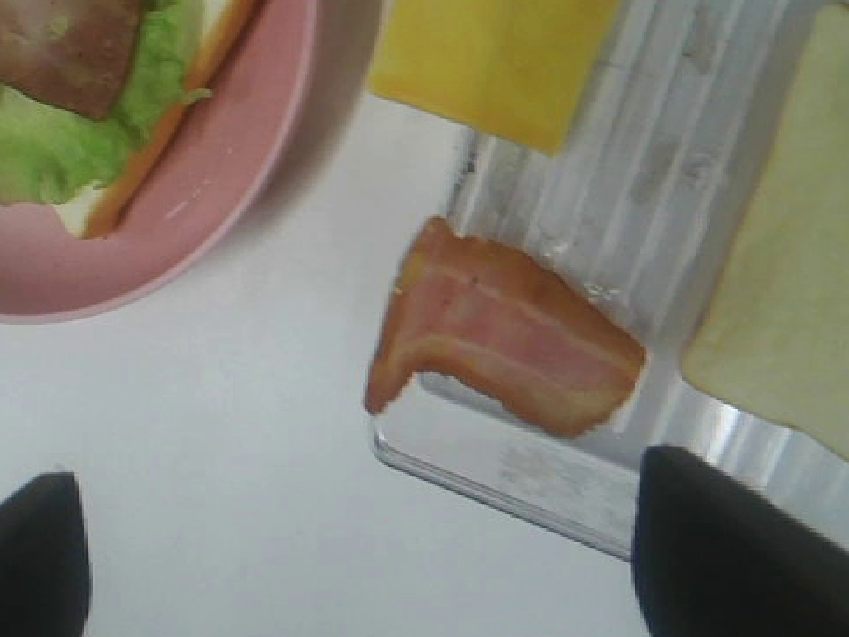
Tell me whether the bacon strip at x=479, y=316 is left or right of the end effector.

right

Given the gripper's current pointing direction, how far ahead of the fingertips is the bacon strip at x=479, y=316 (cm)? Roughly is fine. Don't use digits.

fourteen centimetres

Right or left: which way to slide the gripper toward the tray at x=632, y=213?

right

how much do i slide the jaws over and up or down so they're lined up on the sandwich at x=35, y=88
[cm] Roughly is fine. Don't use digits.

nine centimetres to the left, then four centimetres up

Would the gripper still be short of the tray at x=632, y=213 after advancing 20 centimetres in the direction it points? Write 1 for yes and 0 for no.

0

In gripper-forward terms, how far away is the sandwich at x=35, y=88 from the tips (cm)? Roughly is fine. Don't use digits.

seventeen centimetres

